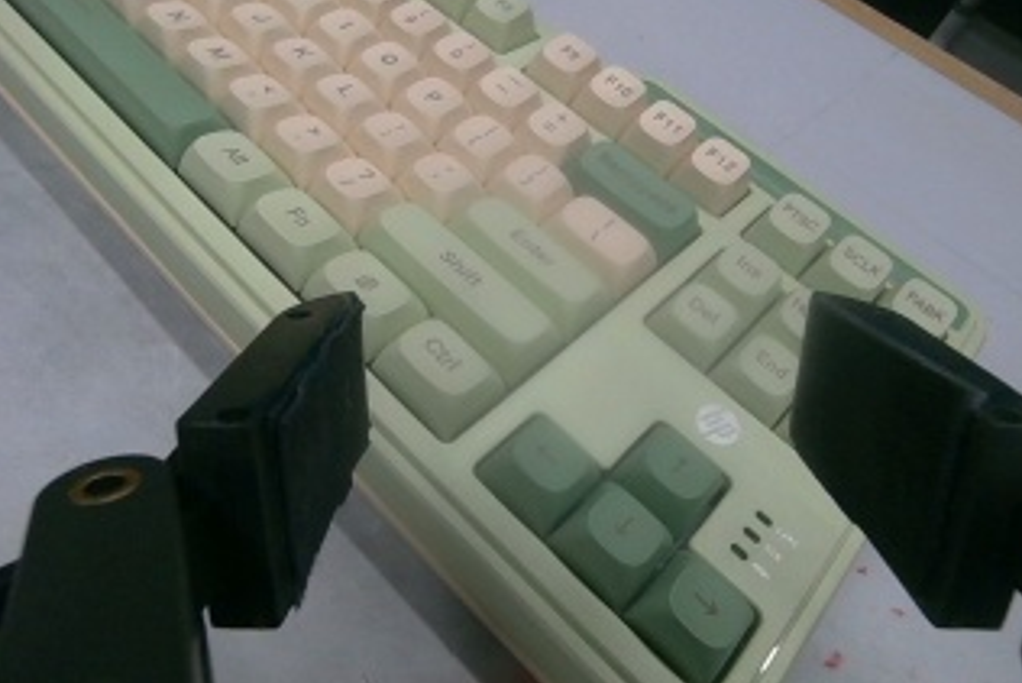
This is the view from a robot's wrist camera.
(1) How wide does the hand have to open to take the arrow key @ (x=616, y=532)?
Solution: 1.8 centimetres
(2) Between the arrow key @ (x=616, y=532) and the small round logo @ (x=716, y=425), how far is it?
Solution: 4.0 centimetres
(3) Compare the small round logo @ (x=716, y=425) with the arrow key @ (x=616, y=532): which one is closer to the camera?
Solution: the arrow key
